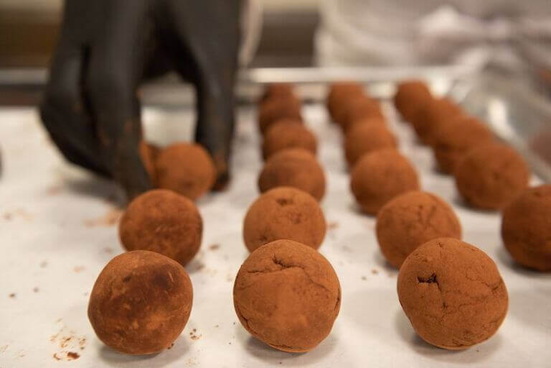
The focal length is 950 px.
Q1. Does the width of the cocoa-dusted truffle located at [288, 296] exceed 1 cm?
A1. yes

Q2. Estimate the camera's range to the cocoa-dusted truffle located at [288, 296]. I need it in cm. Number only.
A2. 25.7

